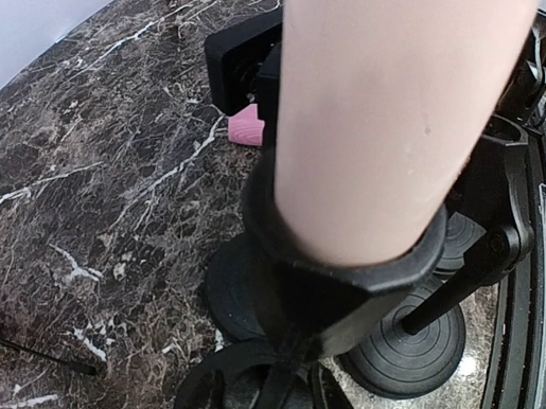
### Is the separation between the spot at <330, 302> and the camera under 100 mm? True or false?
true

### Checking: how far is the spot at <128, 360> from the spot at <330, 302> in millimetres? Leave out the unit.
243

### What's the depth to the spot at <521, 28> in millimetres? Leave out the unit.
35

### Estimate how far from the lens the spot at <141, 134> is. Answer in millimetres. Leave out the unit.
385

### I'd like to know how much farther the spot at <147, 375> is than the spot at <230, 81> from where the camera is. Answer in millimetres. Leave out the unit.
140

### From where this photo was taken, how far away is the spot at <128, 360> in millimetres? Leave out the unit.
252

### How far is it from the spot at <230, 81> over to the spot at <212, 267> in millimetres? Leave out the unit.
204

